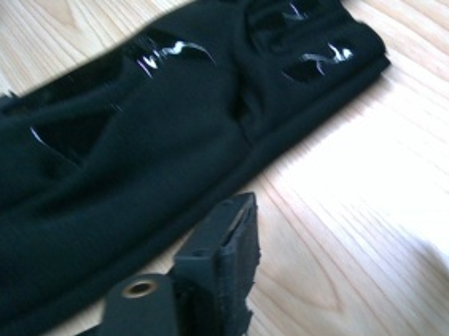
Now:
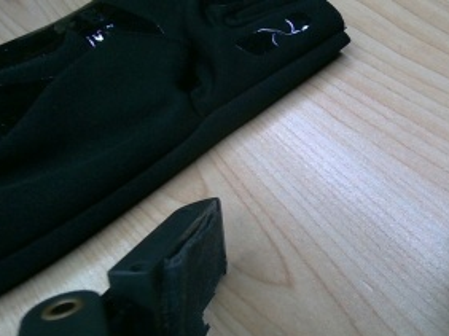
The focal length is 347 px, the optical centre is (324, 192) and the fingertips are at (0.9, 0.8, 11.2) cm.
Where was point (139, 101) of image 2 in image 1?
[194, 130]
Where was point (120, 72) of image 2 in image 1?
[176, 102]
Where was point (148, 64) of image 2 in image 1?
[201, 93]
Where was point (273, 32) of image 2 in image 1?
[318, 60]
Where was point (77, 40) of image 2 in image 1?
[134, 69]
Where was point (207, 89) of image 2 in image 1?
[257, 118]
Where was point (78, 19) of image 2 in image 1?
[133, 47]
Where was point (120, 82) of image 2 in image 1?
[176, 111]
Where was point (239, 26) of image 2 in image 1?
[285, 53]
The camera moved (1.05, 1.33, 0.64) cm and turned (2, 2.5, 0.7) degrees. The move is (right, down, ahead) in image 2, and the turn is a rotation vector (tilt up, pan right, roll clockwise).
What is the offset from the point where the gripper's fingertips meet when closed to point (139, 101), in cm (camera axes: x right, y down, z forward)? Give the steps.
Match in image 1: (194, 130)
Lens distortion: small
Corrected for the turn = (194, 130) rotated by (-2, -2.5, -0.7) degrees = (177, 143)
Shift in y = 143 - 101 = 42 px
Pixels from centre = 143 - 192 = -49 px
Depth = (focal length · move down - pixels from centre · move ahead) / shift = (347 · 1.33 - (-49) · 0.64) / 42 = (461.51 - (-31.36)) / 42 = 492.87 / 42 = 11.7 cm
Right of the camera = (x - centre x) · depth / focal length = (139 - 324) · 11.7 / 347 = -6.2 cm
Down from the camera = (y - centre y) · depth / focal length = (101 - 192) · 11.7 / 347 = -3.1 cm
Offset = (right, down, depth) - fingertips = (-6.2, -3.1, 11.7) - (0.9, 0.8, 11.2) = (-7.1, -3.9, 0.5) cm
Between the fingers? no
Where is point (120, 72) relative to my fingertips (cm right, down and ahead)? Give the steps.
Match in image 1: (176, 102)
Lens distortion: small
Corrected for the turn = (176, 102) rotated by (-2, -2.5, -0.7) degrees = (158, 115)
Shift in y = 115 - 72 = 43 px
Pixels from centre = 115 - 192 = -77 px
Depth = (focal length · move down - pixels from centre · move ahead) / shift = (347 · 1.33 - (-77) · 0.64) / 43 = (461.51 - (-49.28)) / 43 = 510.79 / 43 = 11.9 cm
Right of the camera = (x - centre x) · depth / focal length = (120 - 324) · 11.9 / 347 = -7.0 cm
Down from the camera = (y - centre y) · depth / focal length = (72 - 192) · 11.9 / 347 = -4.1 cm
Offset = (right, down, depth) - fingertips = (-7.0, -4.1, 11.9) - (0.9, 0.8, 11.2) = (-7.9, -4.9, 0.7) cm
Between the fingers? no
